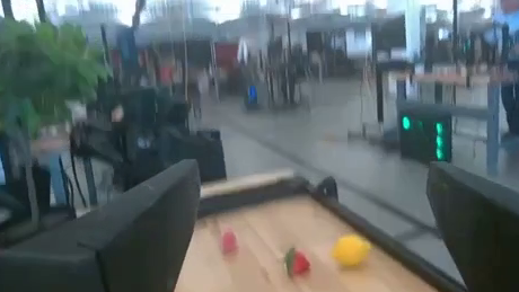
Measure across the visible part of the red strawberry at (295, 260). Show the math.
Actual size ≈ 4.1 cm
Edge pixels: (292, 248), (300, 274)
Apparent size = √((300 − 292)² + (274 − 248)²) = 27 px
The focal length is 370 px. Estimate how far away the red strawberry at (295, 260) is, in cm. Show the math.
Distance = focal length × actual size / apparent size = 370 × 4.1 / 27 = 56.2 cm
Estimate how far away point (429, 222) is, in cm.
247.4
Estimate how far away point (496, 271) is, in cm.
7.7
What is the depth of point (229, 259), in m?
0.604
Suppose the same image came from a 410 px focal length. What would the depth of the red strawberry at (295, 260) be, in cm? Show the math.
Distance = focal length × actual size / apparent size = 410 × 4.1 / 27 = 62.3 cm
